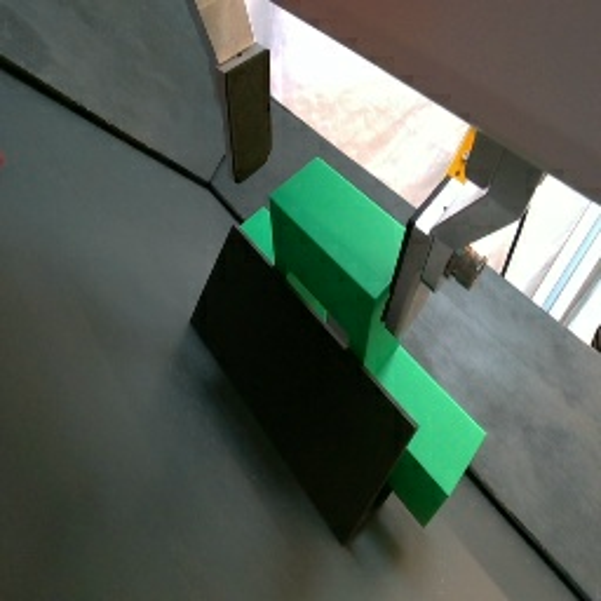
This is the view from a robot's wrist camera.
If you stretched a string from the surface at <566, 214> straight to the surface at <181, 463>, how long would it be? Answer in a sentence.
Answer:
Going straight from the surface at <566, 214> to the surface at <181, 463> covers 21.8 inches.
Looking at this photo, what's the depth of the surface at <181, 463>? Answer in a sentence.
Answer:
The surface at <181, 463> lies at roughly 5.0 inches from the camera.
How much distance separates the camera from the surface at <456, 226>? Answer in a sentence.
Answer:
From the viewpoint of this photo, the surface at <456, 226> is 3.7 inches away.
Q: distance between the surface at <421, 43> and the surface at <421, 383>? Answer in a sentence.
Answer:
The distance of the surface at <421, 43> from the surface at <421, 383> is about 5.4 inches.
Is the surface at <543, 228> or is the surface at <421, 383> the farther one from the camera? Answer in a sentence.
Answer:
From the camera's viewpoint, the farther of the surface at <543, 228> and the surface at <421, 383> is the surface at <543, 228>.
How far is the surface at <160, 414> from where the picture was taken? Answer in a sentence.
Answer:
By my estimate, the surface at <160, 414> is 5.5 inches from the camera.
